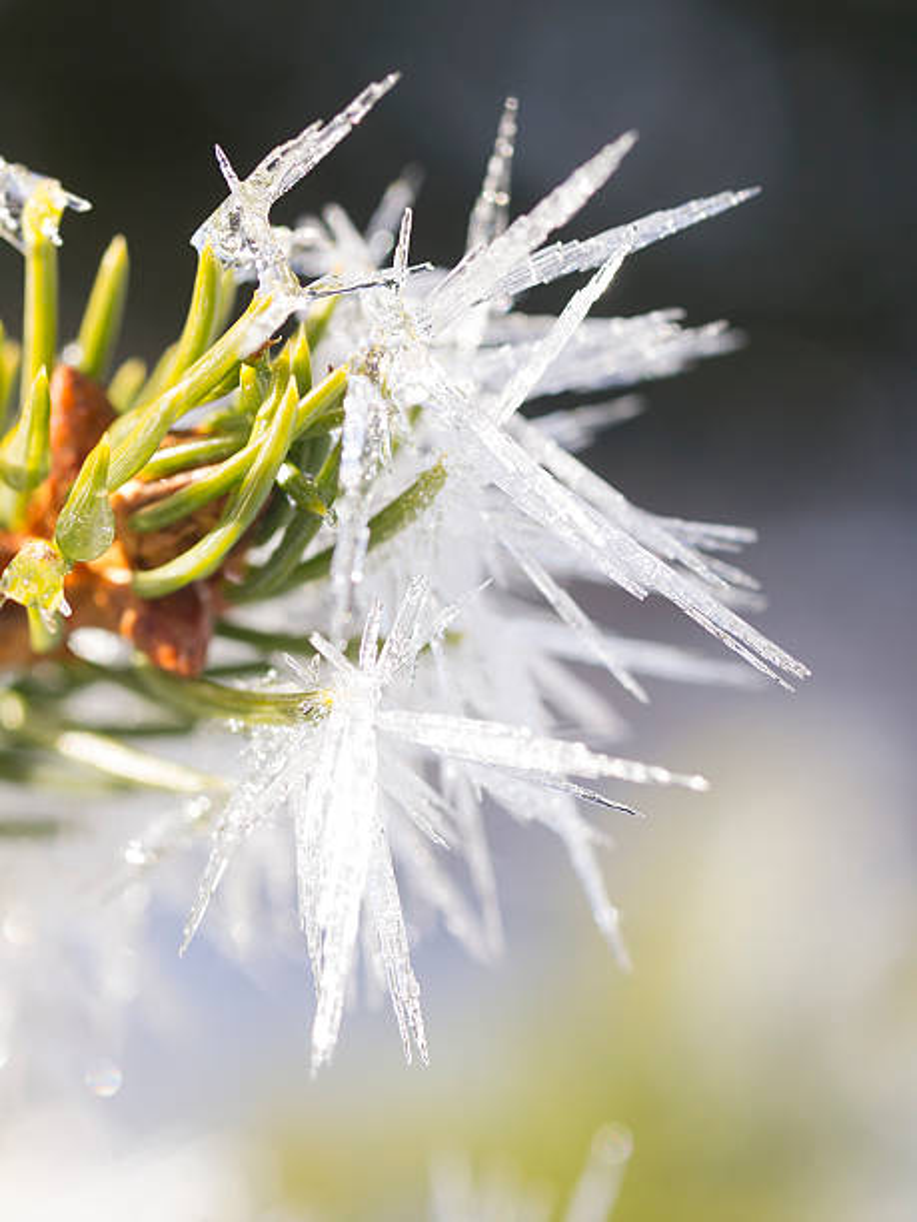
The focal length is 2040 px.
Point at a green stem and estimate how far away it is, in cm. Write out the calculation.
Pixel: (230, 516)
Edges: (160, 598), (296, 394)
Size in pixels = sqrt((296 - 160)^2 + (598 - 394)^2) = 245 px
Actual size ≈ 1.2 cm
Depth = focal length * actual size / size in pixels = 2040 * 1.2 / 245 = 10.0 cm
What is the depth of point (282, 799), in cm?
9.7
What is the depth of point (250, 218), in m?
0.09
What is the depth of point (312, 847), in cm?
9.6
